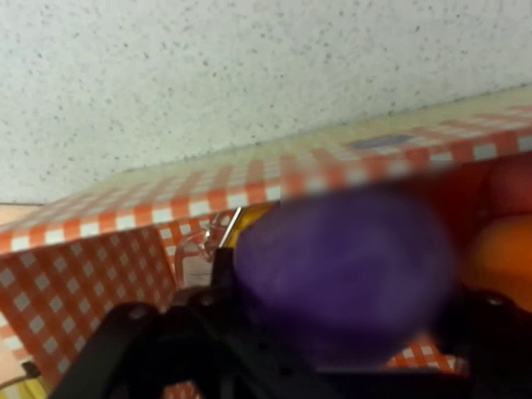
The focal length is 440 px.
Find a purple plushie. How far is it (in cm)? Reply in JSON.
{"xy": [346, 263], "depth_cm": 12.8}
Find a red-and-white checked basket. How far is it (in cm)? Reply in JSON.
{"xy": [76, 293], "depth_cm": 17.5}
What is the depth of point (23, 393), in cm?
15.7
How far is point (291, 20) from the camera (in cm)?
18.9
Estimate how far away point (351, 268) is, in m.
0.128
